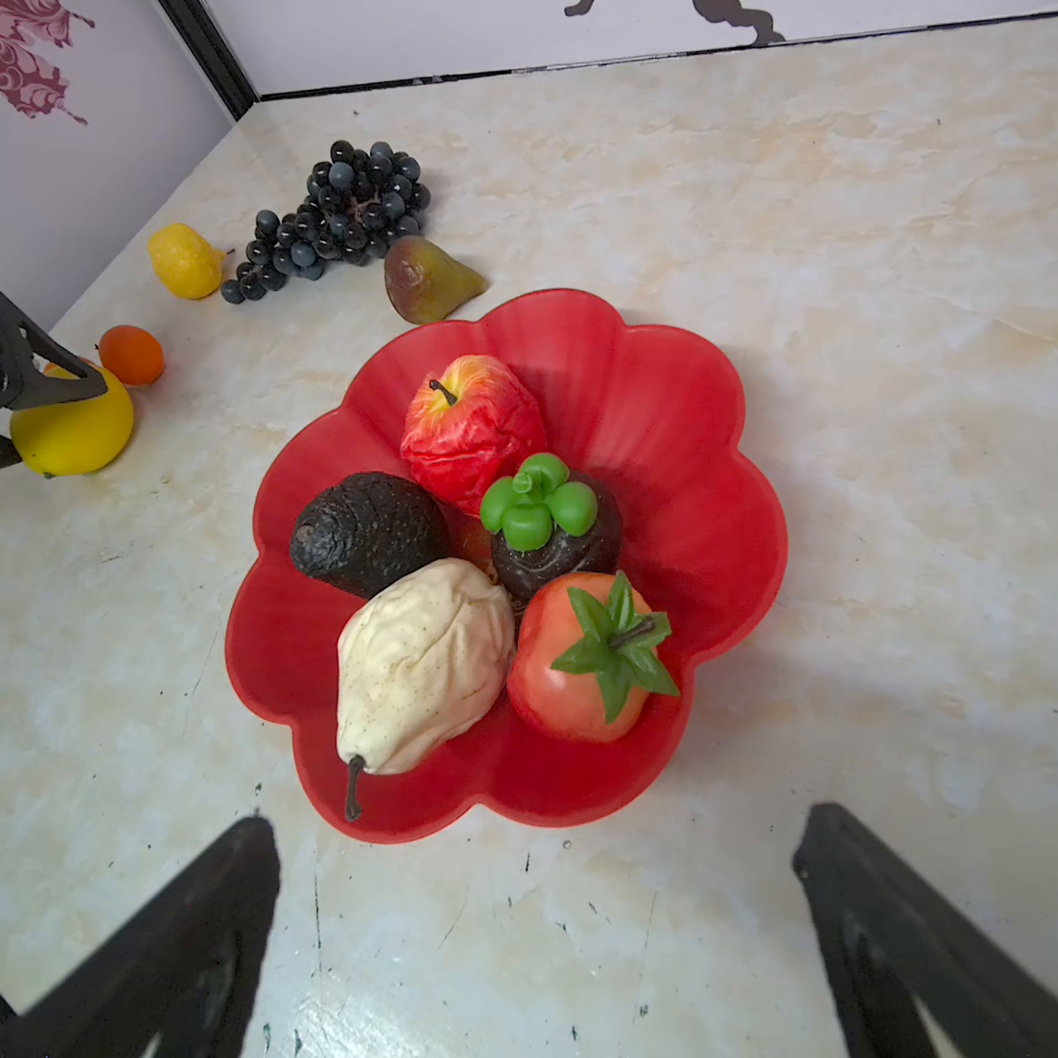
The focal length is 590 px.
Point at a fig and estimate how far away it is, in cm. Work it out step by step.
Position in the image: (427, 279)
Edge pixels: (405, 319), (447, 254)
Span in pixels = √((447 - 405)² + (319 - 254)²) = 77 px
True span ≈ 4.9 cm
Depth = focal length × true span / span in pixels = 590 × 4.9 / 77 = 37.5 cm
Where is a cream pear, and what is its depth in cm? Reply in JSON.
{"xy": [421, 661], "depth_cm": 22.1}
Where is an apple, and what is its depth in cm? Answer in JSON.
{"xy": [472, 420], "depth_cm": 26.9}
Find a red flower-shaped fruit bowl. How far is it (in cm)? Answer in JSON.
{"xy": [677, 439], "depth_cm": 28.2}
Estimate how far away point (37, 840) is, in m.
0.311
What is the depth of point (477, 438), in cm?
27.0
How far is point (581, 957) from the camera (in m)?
0.221
